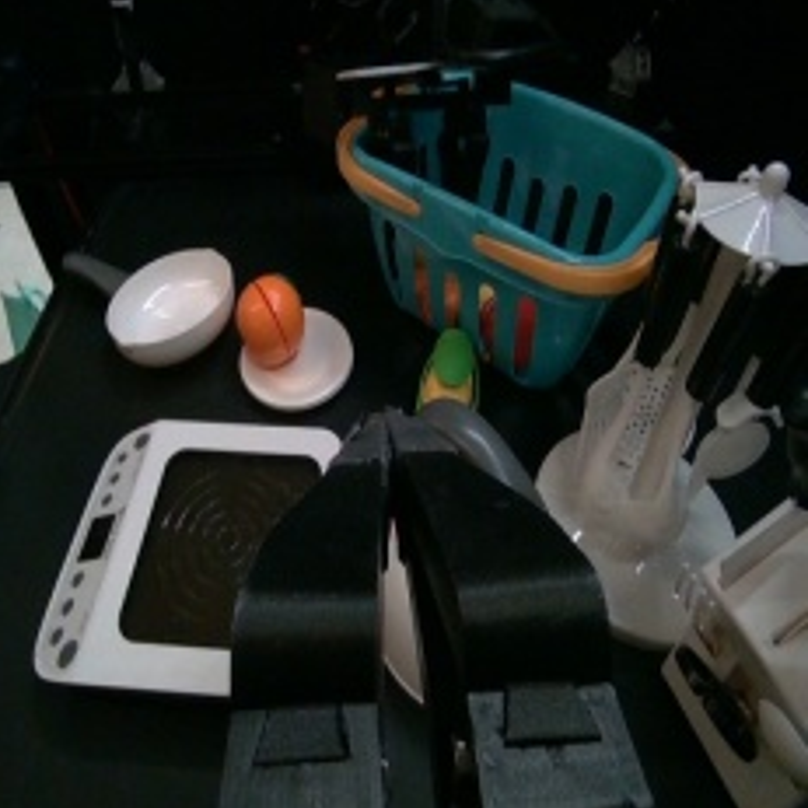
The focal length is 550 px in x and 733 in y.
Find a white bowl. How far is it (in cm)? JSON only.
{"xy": [173, 302], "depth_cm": 61.6}
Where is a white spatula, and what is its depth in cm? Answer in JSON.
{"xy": [662, 386], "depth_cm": 30.4}
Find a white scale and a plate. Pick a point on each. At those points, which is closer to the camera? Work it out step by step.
White scale: pixel (215, 526), depth ≈ 41.3 cm
Plate: pixel (320, 362), depth ≈ 53.2 cm
Comparison: 41.3 < 53.2
Closer to the camera: white scale
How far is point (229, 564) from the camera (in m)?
0.39
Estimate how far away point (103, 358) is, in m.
0.58
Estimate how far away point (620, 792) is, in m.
0.07
